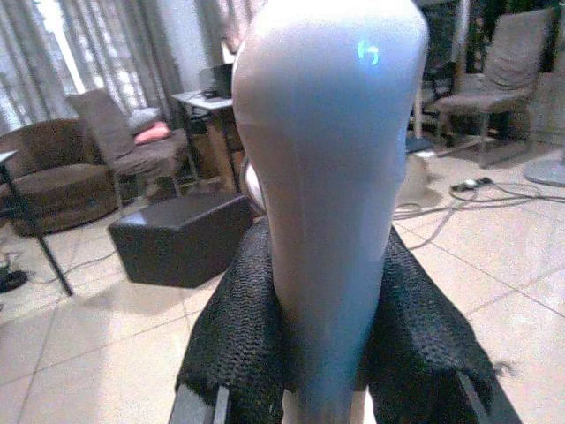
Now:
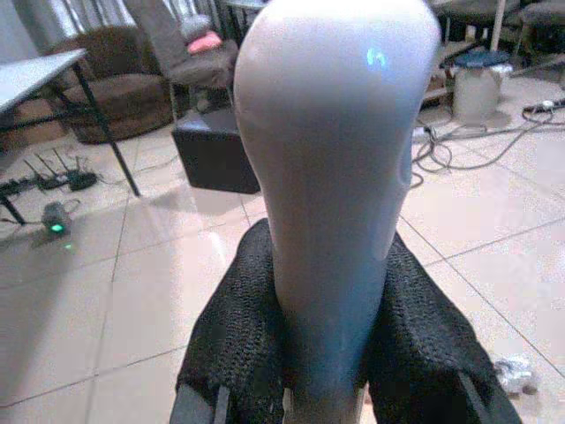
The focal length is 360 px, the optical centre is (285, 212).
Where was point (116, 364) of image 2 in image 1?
out of view
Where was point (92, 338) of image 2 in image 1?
out of view
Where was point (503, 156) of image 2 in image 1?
[437, 235]
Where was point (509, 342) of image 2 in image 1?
out of view
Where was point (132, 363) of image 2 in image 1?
out of view
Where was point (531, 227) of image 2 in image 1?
[467, 309]
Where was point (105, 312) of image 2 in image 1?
out of view
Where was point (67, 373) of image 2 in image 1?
out of view
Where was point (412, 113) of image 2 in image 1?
on the gripper
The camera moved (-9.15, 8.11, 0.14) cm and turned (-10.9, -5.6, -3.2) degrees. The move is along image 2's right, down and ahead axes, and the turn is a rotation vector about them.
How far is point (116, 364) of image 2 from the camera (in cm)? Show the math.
Same point in image 1: out of view, so can't triangulate
Estimated depth ≈ 94.0 cm
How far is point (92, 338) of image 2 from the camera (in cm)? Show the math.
Same point in image 1: out of view, so can't triangulate
Estimated depth ≈ 101.8 cm
